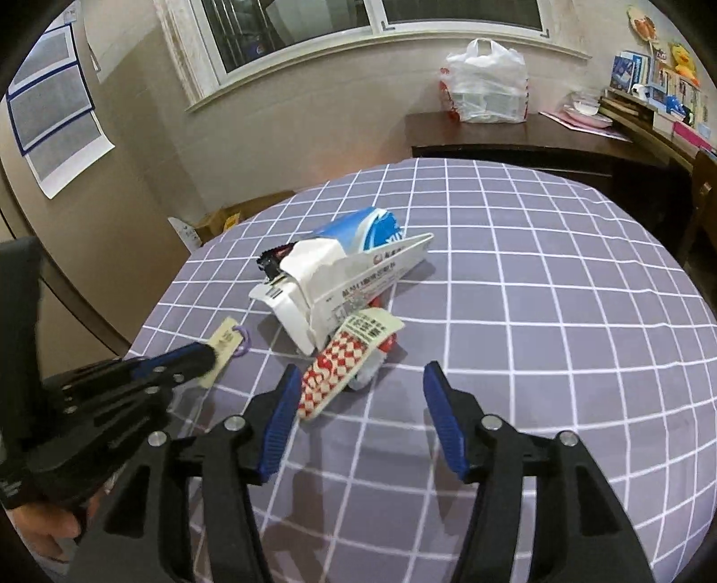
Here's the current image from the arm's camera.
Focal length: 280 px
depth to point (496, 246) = 7.8 in
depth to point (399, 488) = 4.2 in
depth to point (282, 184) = 41.9 in
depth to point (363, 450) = 4.9 in
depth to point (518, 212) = 8.6 in
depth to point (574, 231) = 7.3 in
